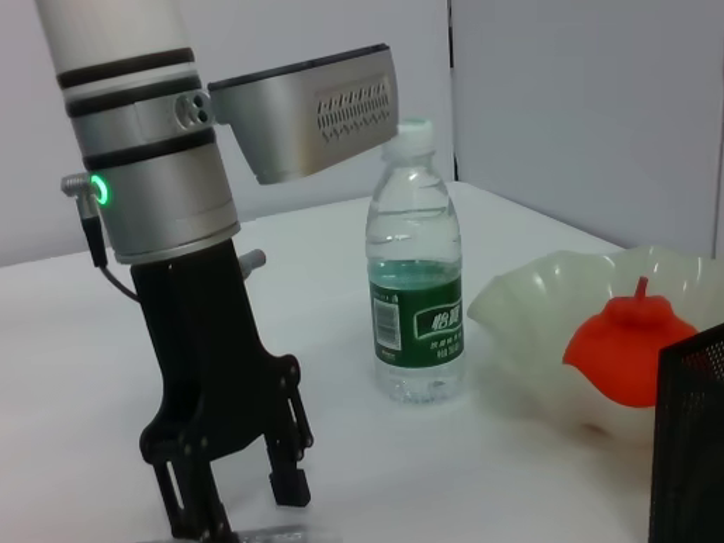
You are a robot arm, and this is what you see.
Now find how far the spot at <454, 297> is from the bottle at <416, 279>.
30 millimeters.
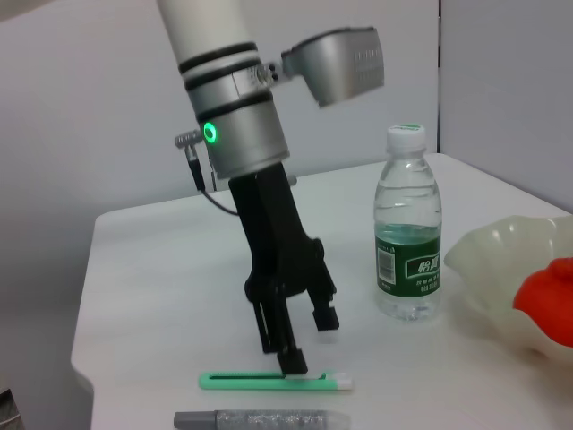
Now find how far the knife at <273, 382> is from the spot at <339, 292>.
158 millimeters.
